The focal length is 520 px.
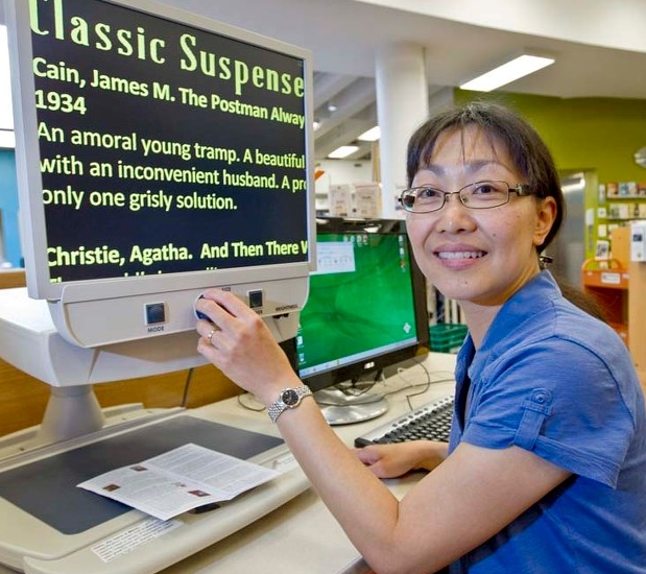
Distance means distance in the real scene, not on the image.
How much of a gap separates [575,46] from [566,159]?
2.25 metres

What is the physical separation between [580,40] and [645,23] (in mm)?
789

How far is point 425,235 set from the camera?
833 mm

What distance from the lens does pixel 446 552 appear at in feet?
1.99

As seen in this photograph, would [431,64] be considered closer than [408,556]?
No

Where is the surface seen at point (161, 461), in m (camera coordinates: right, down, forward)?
(-0.25, 0.27, 0.80)

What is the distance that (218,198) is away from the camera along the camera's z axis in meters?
0.79

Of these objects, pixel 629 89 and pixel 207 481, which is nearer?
pixel 207 481

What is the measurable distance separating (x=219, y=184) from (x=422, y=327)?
2.73 feet

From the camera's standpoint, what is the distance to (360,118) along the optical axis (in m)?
7.52

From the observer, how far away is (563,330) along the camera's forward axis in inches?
25.5

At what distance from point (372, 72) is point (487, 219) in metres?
4.26

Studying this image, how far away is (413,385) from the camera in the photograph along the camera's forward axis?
1.46 m

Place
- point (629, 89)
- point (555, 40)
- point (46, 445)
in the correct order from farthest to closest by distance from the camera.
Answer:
point (629, 89), point (555, 40), point (46, 445)

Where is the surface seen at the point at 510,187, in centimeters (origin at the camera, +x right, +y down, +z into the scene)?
(28, -15, 76)

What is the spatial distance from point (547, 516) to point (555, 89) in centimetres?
561

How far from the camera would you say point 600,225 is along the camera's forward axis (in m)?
6.21

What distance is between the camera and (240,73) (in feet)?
2.67

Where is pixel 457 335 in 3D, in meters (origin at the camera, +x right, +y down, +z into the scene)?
(0.69, 0.25, 2.65)

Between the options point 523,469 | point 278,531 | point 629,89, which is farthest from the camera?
point 629,89

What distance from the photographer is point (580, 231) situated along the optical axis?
6.39 metres

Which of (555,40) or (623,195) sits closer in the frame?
(555,40)

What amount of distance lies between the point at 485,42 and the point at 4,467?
4194 millimetres
